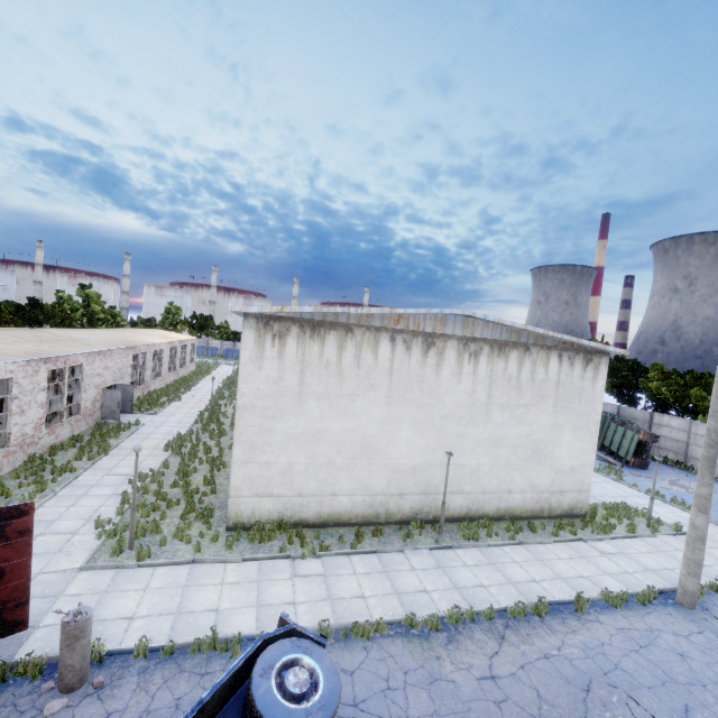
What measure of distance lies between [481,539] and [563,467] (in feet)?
18.3

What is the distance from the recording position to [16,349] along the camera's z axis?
17922 mm

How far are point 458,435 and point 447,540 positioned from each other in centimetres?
406

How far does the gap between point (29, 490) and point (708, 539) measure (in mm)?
29431

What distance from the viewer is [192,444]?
21.1m

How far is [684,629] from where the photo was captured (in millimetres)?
10438

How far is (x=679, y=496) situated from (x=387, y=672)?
74.8ft

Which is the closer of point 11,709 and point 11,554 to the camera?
point 11,709

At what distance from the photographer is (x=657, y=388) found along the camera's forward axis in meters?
31.6

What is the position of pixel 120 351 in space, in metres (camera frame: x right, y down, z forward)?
(-18.16, -0.56, 27.34)

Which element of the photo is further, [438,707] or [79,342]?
[79,342]

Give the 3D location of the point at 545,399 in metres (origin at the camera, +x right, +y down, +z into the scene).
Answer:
(8.38, 1.84, 16.11)

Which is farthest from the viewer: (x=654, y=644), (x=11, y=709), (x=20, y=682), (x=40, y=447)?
(x=40, y=447)

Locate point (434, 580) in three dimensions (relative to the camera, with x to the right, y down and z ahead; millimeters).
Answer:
(2429, 7107, 11516)

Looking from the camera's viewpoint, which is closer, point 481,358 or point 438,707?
point 438,707

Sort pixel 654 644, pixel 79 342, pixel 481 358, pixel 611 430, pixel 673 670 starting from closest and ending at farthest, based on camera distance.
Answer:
pixel 673 670
pixel 654 644
pixel 481 358
pixel 79 342
pixel 611 430

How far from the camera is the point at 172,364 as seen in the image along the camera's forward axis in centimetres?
4322

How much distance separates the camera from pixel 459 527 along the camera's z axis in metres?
14.7

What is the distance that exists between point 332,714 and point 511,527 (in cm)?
1269

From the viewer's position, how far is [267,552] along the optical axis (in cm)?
1210

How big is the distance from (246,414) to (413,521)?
314 inches

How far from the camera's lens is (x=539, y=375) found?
15.9m

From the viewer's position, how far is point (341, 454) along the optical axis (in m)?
13.9
